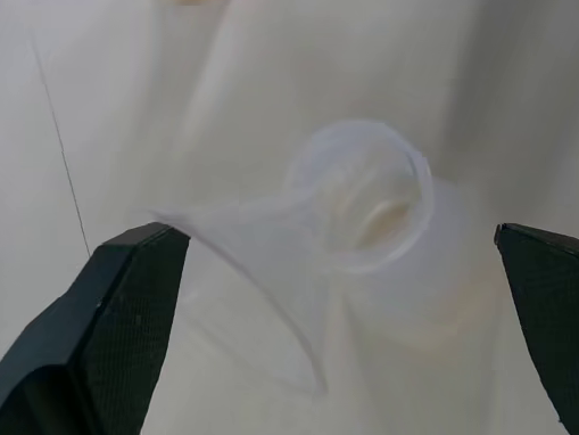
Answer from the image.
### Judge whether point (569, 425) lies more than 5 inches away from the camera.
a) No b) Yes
a) No

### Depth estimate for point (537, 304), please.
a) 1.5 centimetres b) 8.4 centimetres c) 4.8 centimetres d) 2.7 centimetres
b) 8.4 centimetres

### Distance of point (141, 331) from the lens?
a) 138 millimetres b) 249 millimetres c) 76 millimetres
c) 76 millimetres

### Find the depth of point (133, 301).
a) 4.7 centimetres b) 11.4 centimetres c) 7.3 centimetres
c) 7.3 centimetres

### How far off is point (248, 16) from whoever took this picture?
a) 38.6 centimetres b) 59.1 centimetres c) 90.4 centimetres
a) 38.6 centimetres

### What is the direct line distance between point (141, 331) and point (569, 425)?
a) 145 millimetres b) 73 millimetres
b) 73 millimetres

